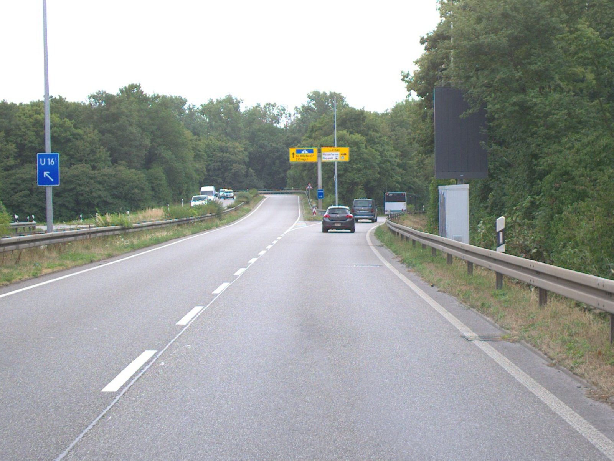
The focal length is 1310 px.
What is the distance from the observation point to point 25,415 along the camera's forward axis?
9284 millimetres

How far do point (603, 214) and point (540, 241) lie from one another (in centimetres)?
617

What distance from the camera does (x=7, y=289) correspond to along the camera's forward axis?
74.3 ft

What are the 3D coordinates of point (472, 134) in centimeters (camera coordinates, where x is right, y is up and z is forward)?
(535, 306, 4229)

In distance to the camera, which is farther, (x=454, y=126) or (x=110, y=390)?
(x=454, y=126)

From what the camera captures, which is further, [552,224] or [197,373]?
[552,224]

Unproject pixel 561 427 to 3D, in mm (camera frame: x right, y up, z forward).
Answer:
(1740, -1330, 8964)

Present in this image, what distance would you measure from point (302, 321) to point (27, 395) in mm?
6870

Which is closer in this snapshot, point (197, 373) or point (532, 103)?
point (197, 373)

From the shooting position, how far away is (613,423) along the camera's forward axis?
9136mm

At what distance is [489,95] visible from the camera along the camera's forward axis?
40.3 metres

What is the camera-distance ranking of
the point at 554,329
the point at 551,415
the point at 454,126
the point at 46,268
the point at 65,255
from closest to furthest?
the point at 551,415, the point at 554,329, the point at 46,268, the point at 65,255, the point at 454,126

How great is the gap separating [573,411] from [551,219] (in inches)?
1011

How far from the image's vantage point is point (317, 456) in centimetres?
796

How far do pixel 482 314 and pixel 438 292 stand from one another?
4.39 meters

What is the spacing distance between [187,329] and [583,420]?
7.32 meters

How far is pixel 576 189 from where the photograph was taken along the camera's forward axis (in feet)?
106

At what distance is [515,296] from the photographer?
62.3 feet

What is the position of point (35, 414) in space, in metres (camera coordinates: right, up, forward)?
(-1.92, -1.29, 9.35)

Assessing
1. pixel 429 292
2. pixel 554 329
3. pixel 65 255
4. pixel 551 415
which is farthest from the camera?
pixel 65 255

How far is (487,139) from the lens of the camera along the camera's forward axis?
42.2 metres

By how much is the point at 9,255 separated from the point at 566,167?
558 inches

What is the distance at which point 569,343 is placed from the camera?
43.0 feet
